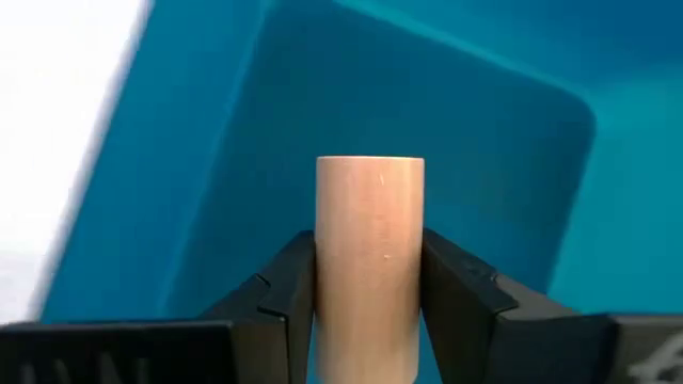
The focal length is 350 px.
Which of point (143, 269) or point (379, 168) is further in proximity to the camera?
point (143, 269)

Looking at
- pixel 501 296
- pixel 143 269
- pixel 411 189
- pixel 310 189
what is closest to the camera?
pixel 501 296

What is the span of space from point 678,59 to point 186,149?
0.589 ft

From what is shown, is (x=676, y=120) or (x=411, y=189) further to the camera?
(x=676, y=120)

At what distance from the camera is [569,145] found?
0.530ft

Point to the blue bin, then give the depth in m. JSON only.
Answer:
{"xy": [319, 96], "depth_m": 0.155}

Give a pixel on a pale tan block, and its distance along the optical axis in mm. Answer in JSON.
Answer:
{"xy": [369, 203], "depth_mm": 84}

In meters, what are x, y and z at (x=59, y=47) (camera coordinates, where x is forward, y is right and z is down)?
(0.148, -0.121, -0.061)

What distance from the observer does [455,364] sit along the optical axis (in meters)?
0.078

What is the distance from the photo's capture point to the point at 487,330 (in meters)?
0.065

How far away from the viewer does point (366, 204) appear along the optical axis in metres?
0.084

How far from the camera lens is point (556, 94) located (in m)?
0.161

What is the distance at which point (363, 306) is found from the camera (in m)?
0.084

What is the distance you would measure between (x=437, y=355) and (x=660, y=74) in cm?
13.4

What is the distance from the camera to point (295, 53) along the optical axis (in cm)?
15.4

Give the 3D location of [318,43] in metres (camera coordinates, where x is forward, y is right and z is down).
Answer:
(0.155, -0.009, -0.065)

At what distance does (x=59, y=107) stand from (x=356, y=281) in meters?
0.151

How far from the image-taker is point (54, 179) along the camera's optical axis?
0.146 m

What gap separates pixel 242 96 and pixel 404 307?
0.366 feet
